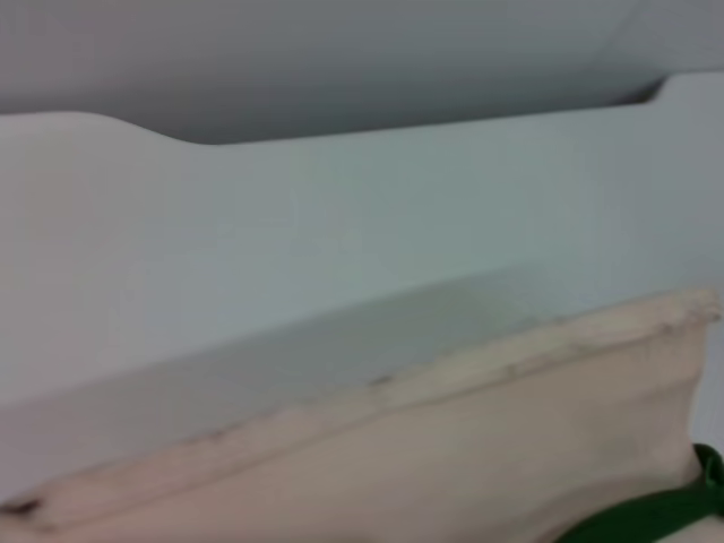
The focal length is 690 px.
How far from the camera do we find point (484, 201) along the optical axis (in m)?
0.354

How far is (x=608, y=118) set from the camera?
425mm

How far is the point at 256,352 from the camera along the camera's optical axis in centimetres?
26.6

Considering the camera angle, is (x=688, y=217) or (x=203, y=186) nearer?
(x=203, y=186)

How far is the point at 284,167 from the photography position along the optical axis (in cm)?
32.1

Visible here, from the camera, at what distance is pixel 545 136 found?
1.300 ft

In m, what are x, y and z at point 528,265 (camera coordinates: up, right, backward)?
(0.005, 0.086, -0.342)

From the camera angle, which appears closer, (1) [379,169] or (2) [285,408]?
(2) [285,408]

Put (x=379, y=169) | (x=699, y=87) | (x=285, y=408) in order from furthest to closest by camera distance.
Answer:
(x=699, y=87)
(x=379, y=169)
(x=285, y=408)

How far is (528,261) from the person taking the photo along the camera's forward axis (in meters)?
0.343

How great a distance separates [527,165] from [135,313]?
0.227 m

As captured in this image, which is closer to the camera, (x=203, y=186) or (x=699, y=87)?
(x=203, y=186)

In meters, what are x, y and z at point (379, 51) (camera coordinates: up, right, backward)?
(0.110, 0.012, -0.341)

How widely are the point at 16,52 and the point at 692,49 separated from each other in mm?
404

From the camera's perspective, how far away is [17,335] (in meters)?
0.240

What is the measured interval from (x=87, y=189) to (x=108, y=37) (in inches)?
2.41

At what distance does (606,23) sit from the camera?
0.387 meters

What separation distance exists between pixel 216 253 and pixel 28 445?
0.100 metres

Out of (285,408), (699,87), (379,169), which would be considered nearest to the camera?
(285,408)

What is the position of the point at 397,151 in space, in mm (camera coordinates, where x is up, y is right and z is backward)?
(63, 22, -352)

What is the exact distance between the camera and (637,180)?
1.333 ft

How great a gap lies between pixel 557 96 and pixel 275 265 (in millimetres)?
244

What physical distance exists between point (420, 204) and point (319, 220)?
0.183 ft
